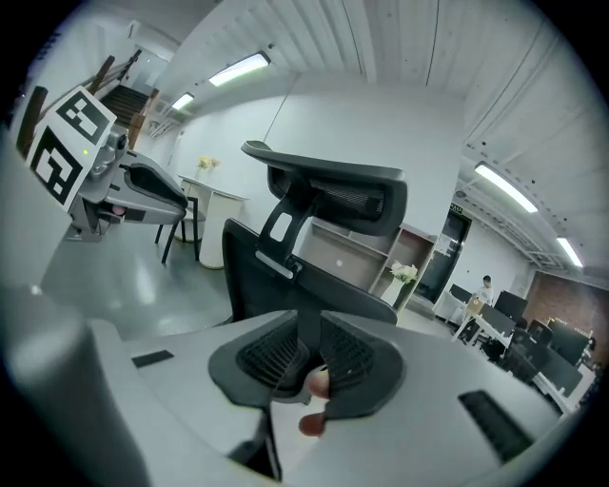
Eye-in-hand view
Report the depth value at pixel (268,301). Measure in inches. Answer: around 14.9 inches
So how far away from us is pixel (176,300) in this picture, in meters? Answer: around 0.740 meters
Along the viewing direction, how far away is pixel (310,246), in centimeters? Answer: around 121.0 centimeters
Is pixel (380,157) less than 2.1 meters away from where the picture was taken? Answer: yes
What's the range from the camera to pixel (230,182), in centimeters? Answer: around 163.5 centimeters
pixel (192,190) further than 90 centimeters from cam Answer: yes
